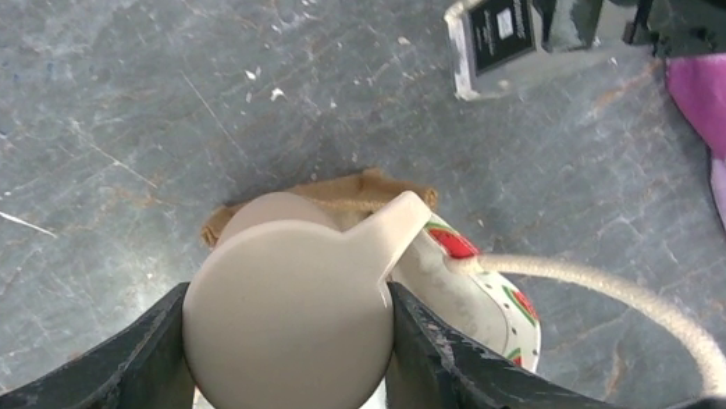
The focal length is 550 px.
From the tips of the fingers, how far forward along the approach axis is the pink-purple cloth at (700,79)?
around 26.4 cm

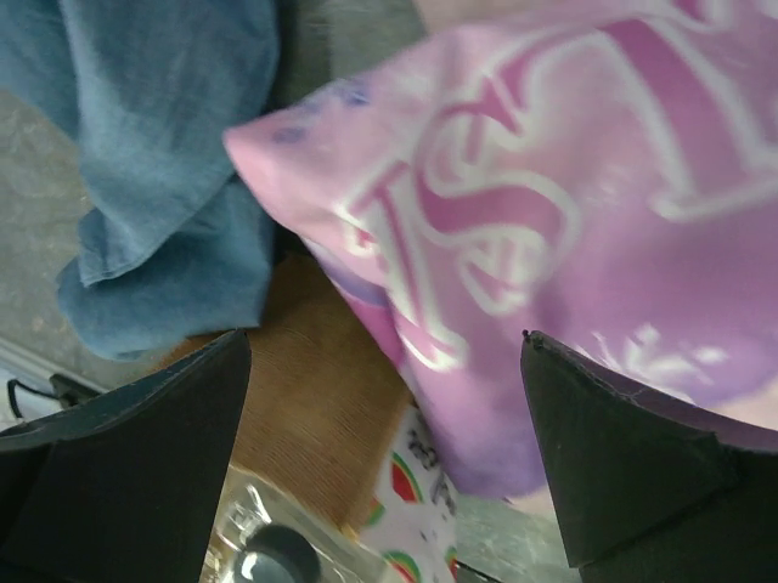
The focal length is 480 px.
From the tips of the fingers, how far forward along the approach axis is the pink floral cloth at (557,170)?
around 4.1 cm

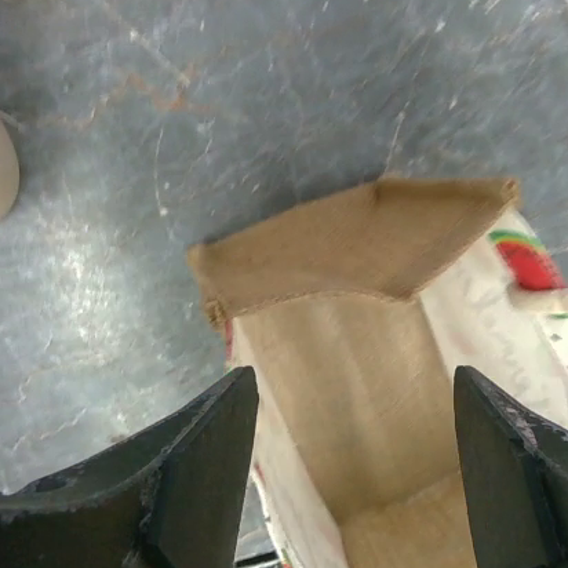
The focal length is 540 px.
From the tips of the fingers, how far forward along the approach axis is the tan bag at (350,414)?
around 9.5 cm

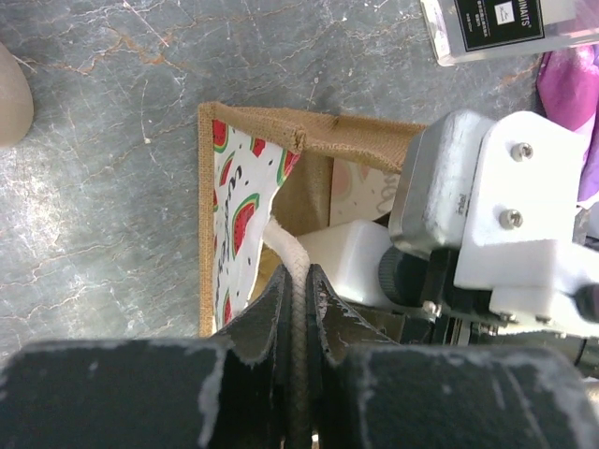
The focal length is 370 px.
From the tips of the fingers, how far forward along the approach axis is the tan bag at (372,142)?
around 13.5 cm

